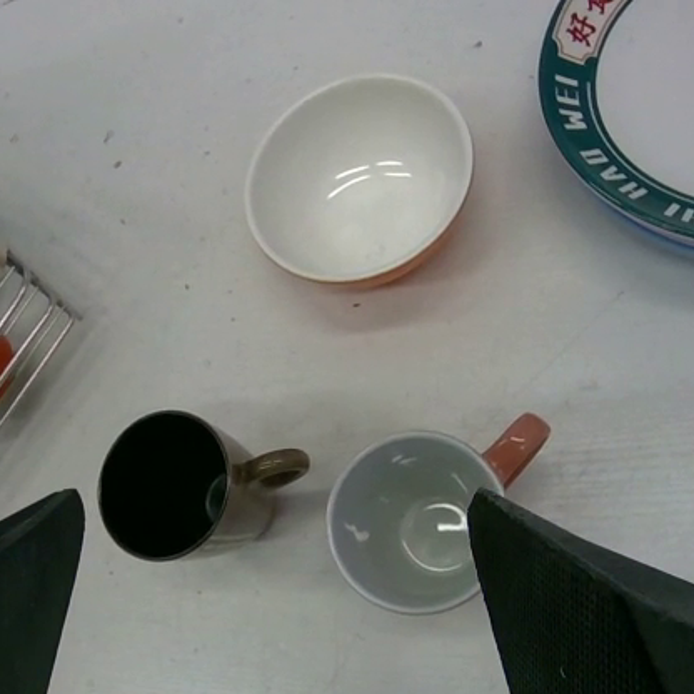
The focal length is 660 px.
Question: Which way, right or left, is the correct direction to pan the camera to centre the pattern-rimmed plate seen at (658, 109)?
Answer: right

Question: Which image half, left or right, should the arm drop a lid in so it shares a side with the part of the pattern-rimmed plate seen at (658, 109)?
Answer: right

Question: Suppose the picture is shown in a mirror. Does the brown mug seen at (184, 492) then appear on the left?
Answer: no

